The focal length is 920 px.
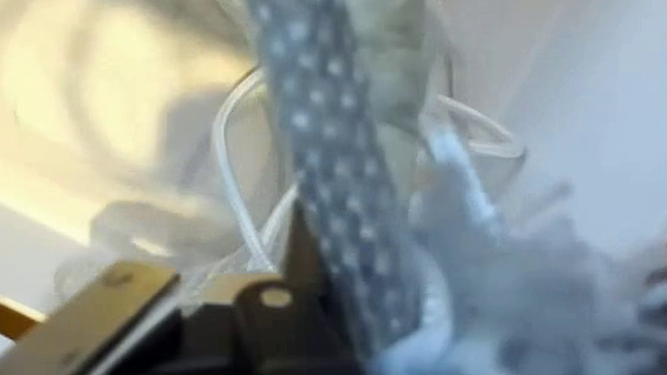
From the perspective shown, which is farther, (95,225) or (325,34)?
(95,225)

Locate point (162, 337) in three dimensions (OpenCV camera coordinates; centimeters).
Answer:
(-2.3, 2.0, 12.2)

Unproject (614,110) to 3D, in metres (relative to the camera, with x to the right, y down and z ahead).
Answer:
(0.103, -0.029, 0.365)

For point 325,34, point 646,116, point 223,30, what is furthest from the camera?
point 223,30

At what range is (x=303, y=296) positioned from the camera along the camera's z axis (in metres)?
0.131

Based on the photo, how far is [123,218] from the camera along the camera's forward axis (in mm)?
441

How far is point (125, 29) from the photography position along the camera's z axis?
0.423 m

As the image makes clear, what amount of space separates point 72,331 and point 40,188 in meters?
0.336

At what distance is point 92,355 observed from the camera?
0.111 m

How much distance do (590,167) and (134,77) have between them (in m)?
0.204

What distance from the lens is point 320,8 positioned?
133mm

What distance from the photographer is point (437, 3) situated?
437 mm

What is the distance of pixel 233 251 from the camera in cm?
45.0

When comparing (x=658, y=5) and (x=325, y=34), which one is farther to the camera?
(x=658, y=5)

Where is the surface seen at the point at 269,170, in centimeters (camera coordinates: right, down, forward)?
(-3.1, -0.8, 44.2)

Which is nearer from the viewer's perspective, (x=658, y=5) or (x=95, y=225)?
(x=658, y=5)

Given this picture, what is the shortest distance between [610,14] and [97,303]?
12.91 inches

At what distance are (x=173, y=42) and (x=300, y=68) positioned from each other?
0.306 metres

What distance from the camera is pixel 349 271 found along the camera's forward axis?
139 mm

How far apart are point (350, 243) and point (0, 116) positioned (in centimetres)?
33.2

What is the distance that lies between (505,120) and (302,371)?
13.99 inches

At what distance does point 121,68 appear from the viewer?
0.427 m

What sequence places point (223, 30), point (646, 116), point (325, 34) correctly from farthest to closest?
point (223, 30) → point (646, 116) → point (325, 34)
